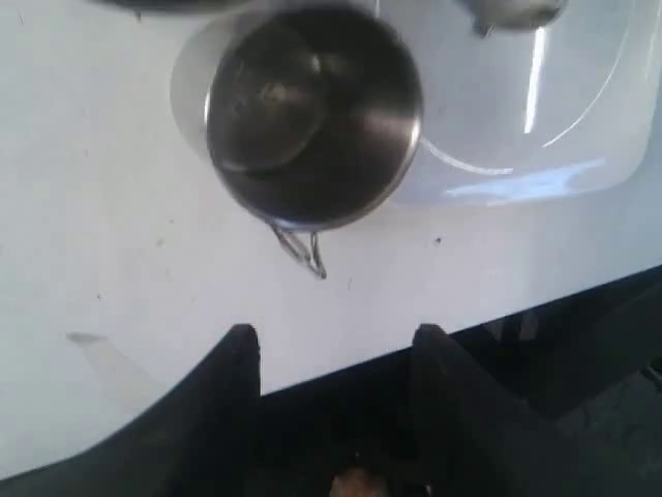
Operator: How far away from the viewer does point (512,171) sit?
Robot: Roughly 32.3 centimeters.
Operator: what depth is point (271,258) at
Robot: Roughly 26.4 centimeters.
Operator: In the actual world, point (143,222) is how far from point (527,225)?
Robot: Roughly 24.7 centimeters.
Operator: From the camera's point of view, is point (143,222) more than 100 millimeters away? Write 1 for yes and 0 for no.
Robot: 1
